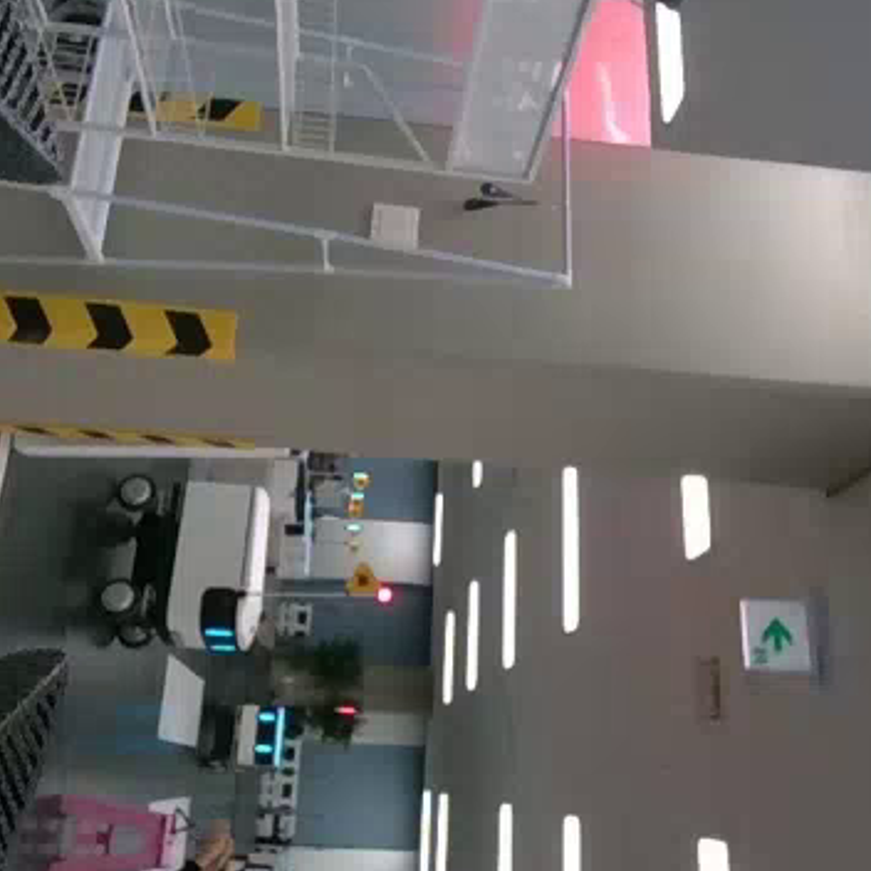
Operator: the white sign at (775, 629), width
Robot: around 0.7 ft
